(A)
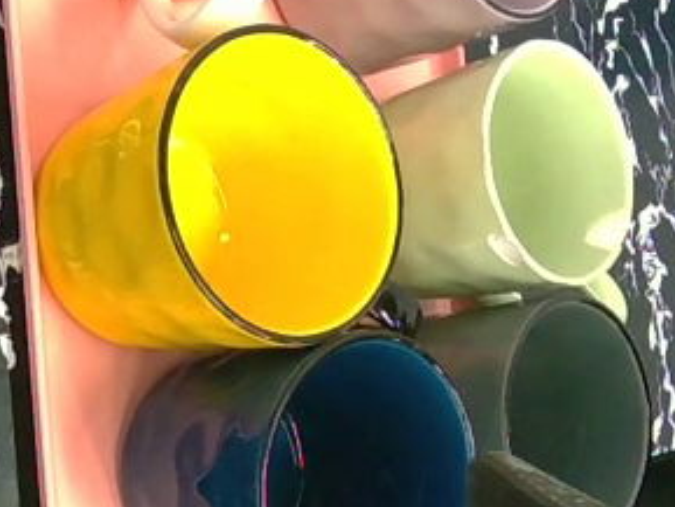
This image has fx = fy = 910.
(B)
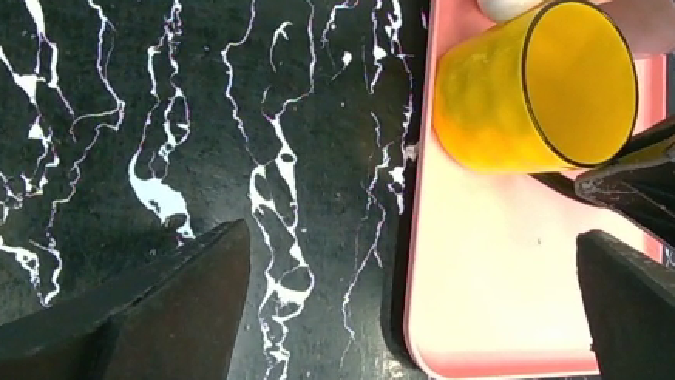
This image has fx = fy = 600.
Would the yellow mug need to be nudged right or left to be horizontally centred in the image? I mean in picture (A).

Right

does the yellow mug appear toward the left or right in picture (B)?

Right

